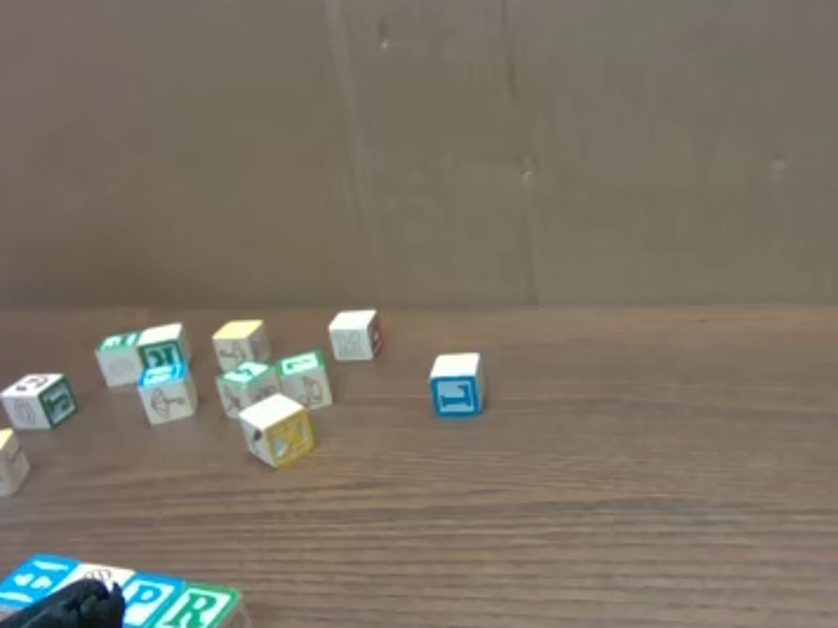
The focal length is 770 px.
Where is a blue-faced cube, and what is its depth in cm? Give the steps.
Location: (457, 384)
Opposite edges: (457, 356), (457, 415)
Size in the image = 415 - 356 = 59 px
Physical size ~ 3.8 cm
Depth = focal length * physical size / size in the image = 770 * 3.8 / 59 = 49.6 cm
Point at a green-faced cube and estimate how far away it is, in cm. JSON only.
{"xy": [38, 403], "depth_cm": 53.0}
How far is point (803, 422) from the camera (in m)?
0.453
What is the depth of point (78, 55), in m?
0.665
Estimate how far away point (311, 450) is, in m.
0.481
